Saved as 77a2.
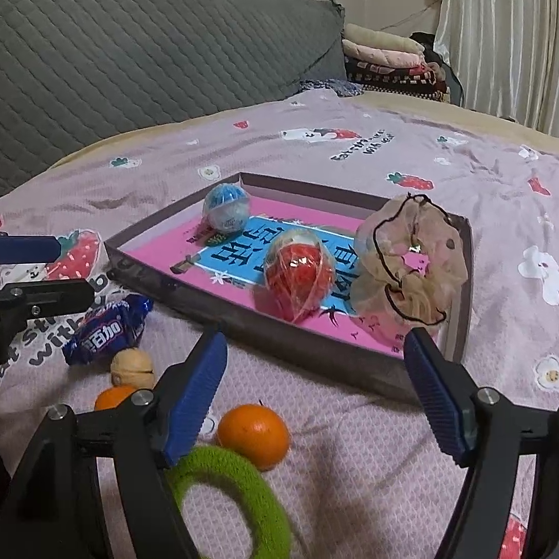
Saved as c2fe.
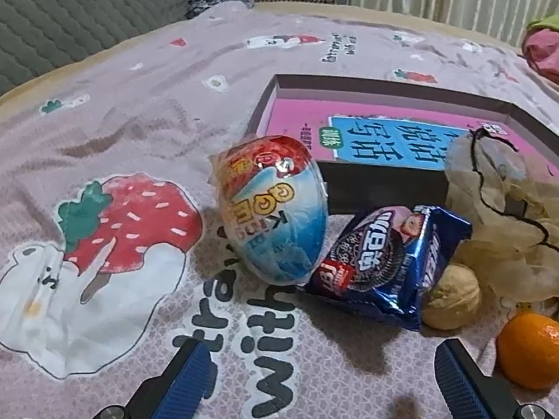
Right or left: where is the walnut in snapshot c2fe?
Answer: right
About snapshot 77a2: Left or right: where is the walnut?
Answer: left
